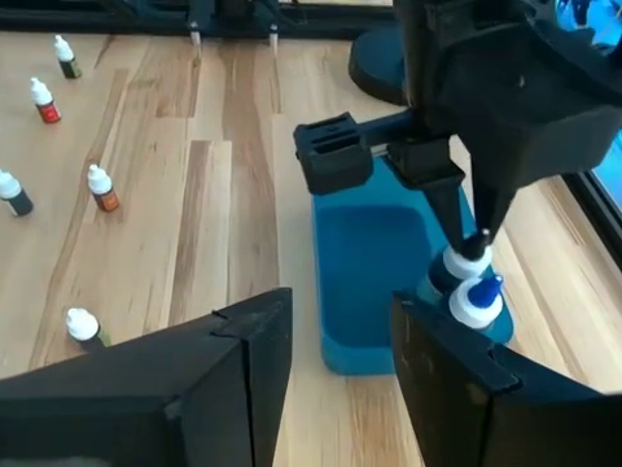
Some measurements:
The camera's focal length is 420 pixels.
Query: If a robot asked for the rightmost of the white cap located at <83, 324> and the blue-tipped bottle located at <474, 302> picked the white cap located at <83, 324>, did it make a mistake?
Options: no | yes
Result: yes
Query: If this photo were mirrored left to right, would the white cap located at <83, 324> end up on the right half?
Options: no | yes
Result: yes
